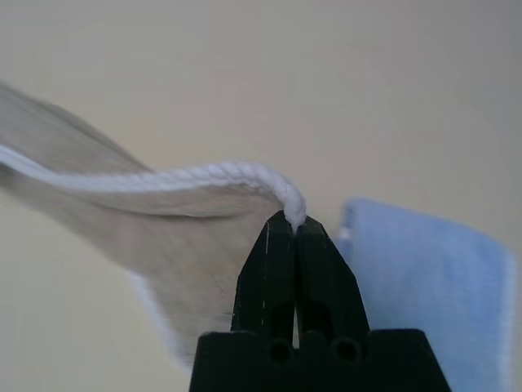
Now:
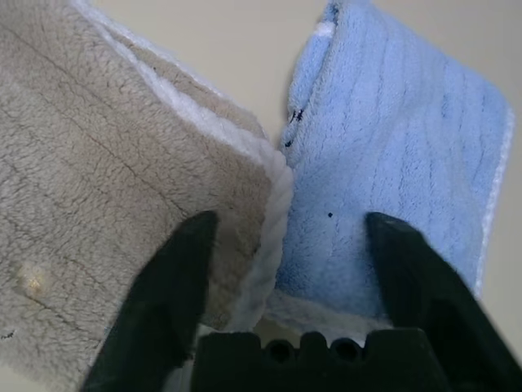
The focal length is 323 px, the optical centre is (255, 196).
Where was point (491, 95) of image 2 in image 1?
[495, 259]
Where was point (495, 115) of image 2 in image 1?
[502, 275]
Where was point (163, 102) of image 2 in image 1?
hidden
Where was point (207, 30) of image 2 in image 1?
hidden
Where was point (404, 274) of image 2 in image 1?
on the gripper
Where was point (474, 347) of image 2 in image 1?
on the gripper
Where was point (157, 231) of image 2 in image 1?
out of view
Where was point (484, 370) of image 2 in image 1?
on the gripper
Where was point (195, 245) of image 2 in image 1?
on the gripper
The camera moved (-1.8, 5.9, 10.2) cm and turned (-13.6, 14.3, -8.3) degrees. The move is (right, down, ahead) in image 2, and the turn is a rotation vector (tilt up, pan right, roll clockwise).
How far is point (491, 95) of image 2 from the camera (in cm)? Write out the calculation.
Match in image 1: (495, 259)
Lens distortion: small
With the camera's turn undone = (495, 259) rotated by (13.6, -14.3, 8.3) degrees = (379, 202)
Disparity in x = 379 − 491 = -112 px
Pixels from centre = 379 − 255 = 124 px
Depth = (focal length × move right − pixels from centre × move ahead) / disparity = (323 × (-1.8) − 124 × 10.2) / (-112) = (-581.4 − 1264.8) / (-112) = -1846.2 / (-112) = 16.5 cm
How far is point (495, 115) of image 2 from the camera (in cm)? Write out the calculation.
Match in image 1: (502, 275)
Lens distortion: small
With the camera's turn undone = (502, 275) rotated by (13.6, -14.3, 8.3) degrees = (381, 215)
Disparity in x = 381 − 495 = -114 px
Pixels from centre = 381 − 255 = 126 px
Depth = (focal length × move right − pixels from centre × move ahead) / disparity = (323 × (-1.8) − 126 × 10.2) / (-114) = (-581.4 − 1285.2) / (-114) = -1866.6 / (-114) = 16.4 cm
